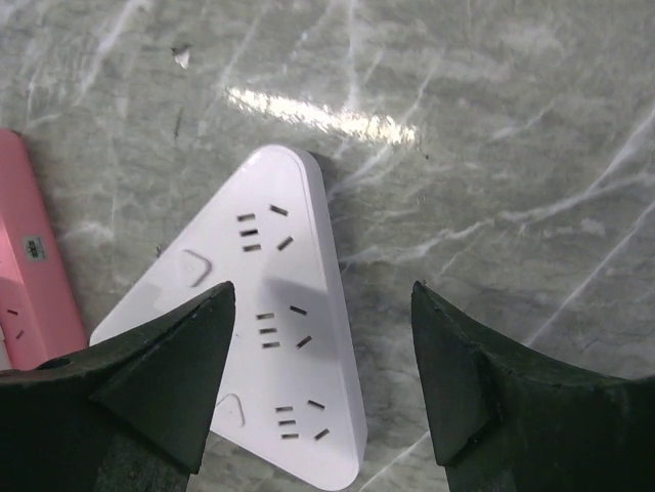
(1) The spot at pixel [32, 243] from the spot at pixel [56, 240], distance (centimetres)? Number only.
Solution: 1.8
(2) camera to the spot at pixel [210, 263] distance pls
(Unit: centimetres) Number only.
Solution: 16.7
(3) How far does the spot at pixel [225, 165] sit from the spot at pixel [594, 323] (centimetres)? Number only.
Solution: 18.0
(4) Give the depth of the spot at pixel [56, 267] relative to the camera. (Unit: centimetres) Number only.
Solution: 24.6
(5) Can you tell how far the spot at pixel [32, 243] is from the camera (centimetres)? Number only.
Solution: 23.5
(6) Compare the depth of the spot at pixel [594, 323] and the spot at pixel [56, 240]; which is closer to the camera?
Solution: spot at pixel [594, 323]
